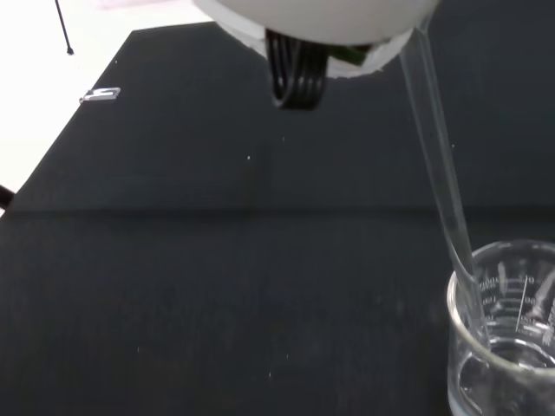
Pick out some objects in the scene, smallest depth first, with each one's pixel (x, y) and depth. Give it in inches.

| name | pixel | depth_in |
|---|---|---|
| clear glass beaker | [516, 377] | 8.5 |
| silver metal clip | [107, 94] | 24.2 |

